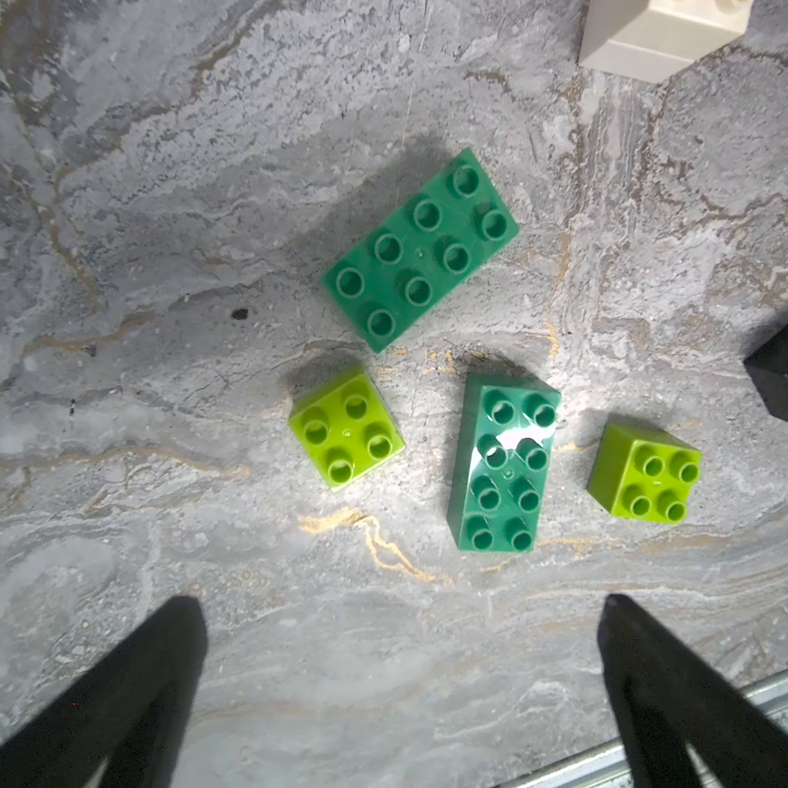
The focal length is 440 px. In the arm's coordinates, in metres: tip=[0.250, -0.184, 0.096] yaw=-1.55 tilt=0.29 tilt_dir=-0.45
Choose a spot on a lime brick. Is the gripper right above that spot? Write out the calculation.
Lime brick: at (343, 428)
Spot straight below the gripper: (375, 465)
Gap right in the image ~ -0.013 m
Gap up in the image ~ 0.021 m
Image right, in the arm's axes = (cos(yaw), sin(yaw)) = (cos(-1.55), sin(-1.55)) = (0.021, -1.000)
Image up, in the arm's axes = (-sin(yaw), cos(yaw)) = (1.000, 0.021)
Move = gap right * image right + gap up * image up = -0.013 * (0.021, -1.000) + 0.021 * (1.000, 0.021) = (0.021, 0.013) m
Target = tip + move = (0.250, -0.184) + (0.021, 0.013) = (0.271, -0.171) m
Distance to move = sqrt(0.021**2 + 0.013**2) = 0.025 m
Lined up (within 0.02 m)? 0.025 >= 0.02, so no
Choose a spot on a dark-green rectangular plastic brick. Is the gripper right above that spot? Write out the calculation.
Dark-green rectangular plastic brick: at (453, 225)
Spot straight below the gripper: (375, 465)
Gap right in the image ~ 0.025 m
Gap up in the image ~ 0.084 m
Image right, in the arm's axes = (cos(yaw), sin(yaw)) = (cos(-1.55), sin(-1.55)) = (0.021, -1.000)
Image up, in the arm's axes = (-sin(yaw), cos(yaw)) = (1.000, 0.021)
Move = gap right * image right + gap up * image up = 0.025 * (0.021, -1.000) + 0.084 * (1.000, 0.021) = (0.085, -0.023) m
Target = tip + move = (0.250, -0.184) + (0.085, -0.023) = (0.335, -0.207) m
Distance to move = sqrt(0.085**2 + (-0.023)**2) = 0.088 m
Lined up (within 0.02 m)? 0.088 >= 0.02, so no
